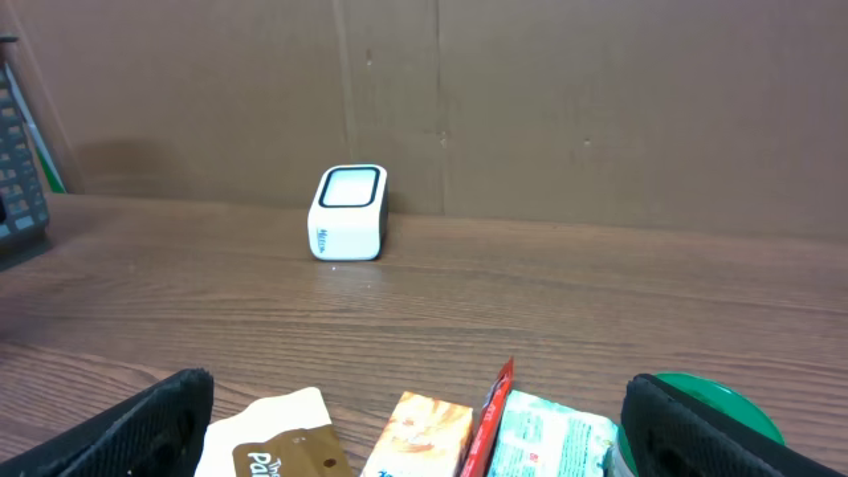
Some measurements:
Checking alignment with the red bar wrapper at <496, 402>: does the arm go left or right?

right

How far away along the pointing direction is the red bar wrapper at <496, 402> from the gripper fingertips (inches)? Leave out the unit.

5.8

